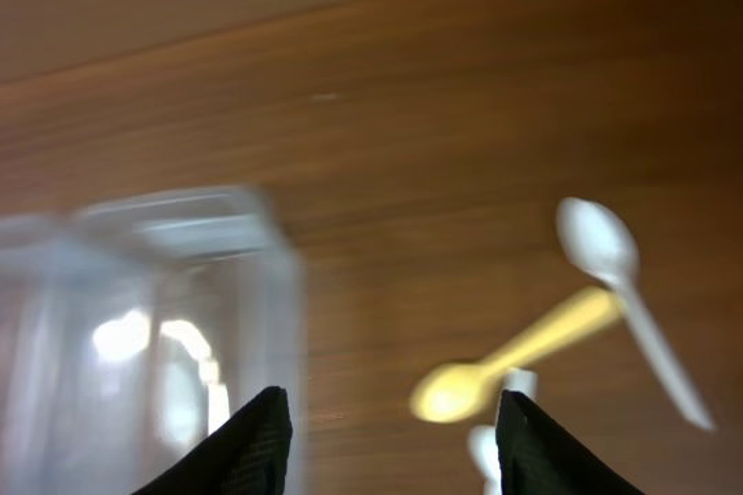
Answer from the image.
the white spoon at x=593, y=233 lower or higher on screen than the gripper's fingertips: higher
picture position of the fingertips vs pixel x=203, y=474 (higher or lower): higher
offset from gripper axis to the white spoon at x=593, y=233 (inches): 5.7 right, 2.1 down
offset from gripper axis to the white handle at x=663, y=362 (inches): 7.2 right, 4.9 down
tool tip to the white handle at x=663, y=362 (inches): 11.0
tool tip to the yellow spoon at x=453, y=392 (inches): 9.0
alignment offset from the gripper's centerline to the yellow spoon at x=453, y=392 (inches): 1.6 right, 5.9 down
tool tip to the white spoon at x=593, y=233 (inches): 10.7
